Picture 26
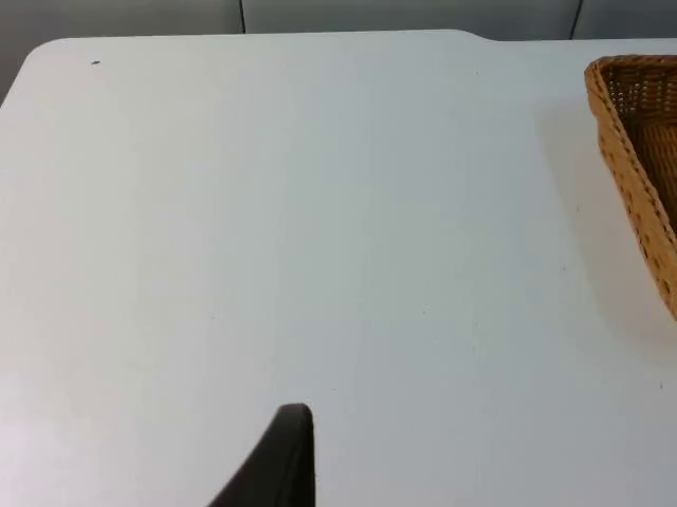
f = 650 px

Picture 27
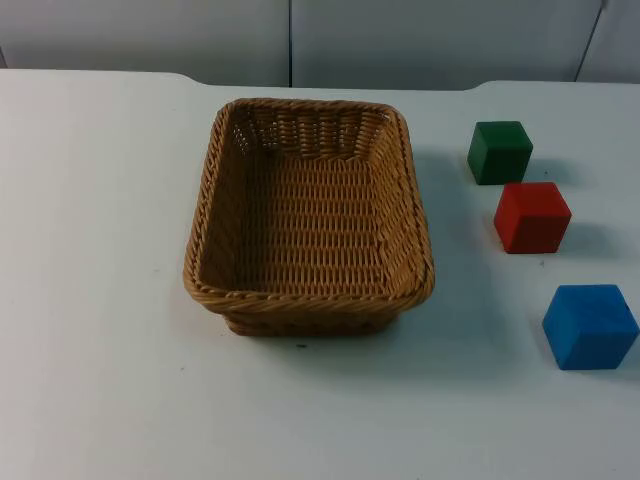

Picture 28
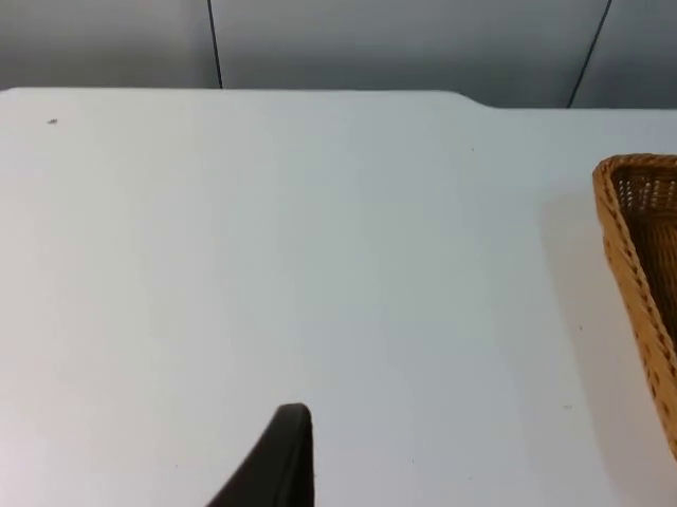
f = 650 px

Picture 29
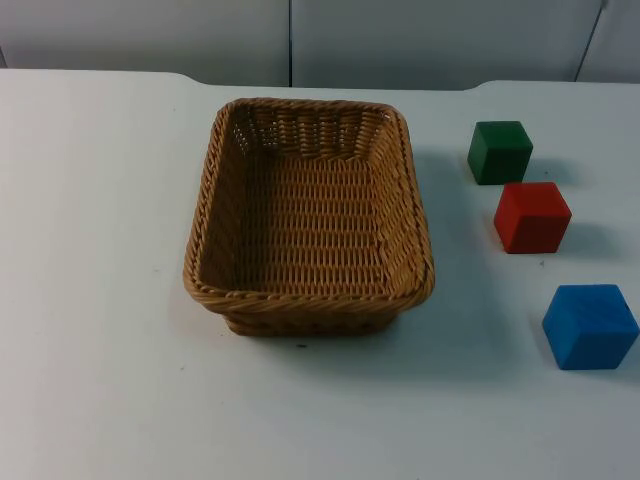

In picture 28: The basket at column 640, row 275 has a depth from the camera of 47.6 cm.
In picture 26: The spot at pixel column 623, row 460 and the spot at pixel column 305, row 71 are 50.3 cm apart.
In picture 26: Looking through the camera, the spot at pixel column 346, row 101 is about 67.7 cm away.
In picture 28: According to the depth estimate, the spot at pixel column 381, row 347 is 50.2 cm from the camera.
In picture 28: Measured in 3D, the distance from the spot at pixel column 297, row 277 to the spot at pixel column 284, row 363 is 8.2 cm.
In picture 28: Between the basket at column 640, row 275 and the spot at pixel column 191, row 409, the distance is 33.9 cm.
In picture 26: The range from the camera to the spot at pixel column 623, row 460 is 41.4 cm.
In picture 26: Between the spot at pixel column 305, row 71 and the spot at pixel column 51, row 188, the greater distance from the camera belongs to the spot at pixel column 305, row 71.
